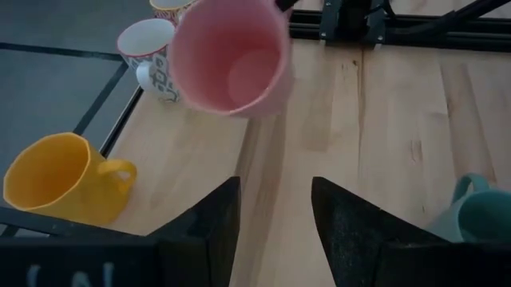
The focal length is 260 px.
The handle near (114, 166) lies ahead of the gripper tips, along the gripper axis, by 15.6 cm.
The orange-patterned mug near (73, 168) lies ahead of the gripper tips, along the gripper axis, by 18.6 cm.
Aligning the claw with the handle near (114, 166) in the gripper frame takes 16.5 cm to the left and 5.9 cm down.
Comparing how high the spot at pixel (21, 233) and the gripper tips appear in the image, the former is lower.
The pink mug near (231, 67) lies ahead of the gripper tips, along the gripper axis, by 15.1 cm.
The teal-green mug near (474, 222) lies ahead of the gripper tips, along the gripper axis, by 14.4 cm.
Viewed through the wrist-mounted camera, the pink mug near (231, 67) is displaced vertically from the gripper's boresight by 4.3 cm up.
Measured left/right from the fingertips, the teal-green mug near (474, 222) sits 23.1 cm to the right.
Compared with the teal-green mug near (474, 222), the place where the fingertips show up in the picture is higher.
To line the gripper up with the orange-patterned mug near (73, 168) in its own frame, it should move 23.4 cm to the left and 7.6 cm down.
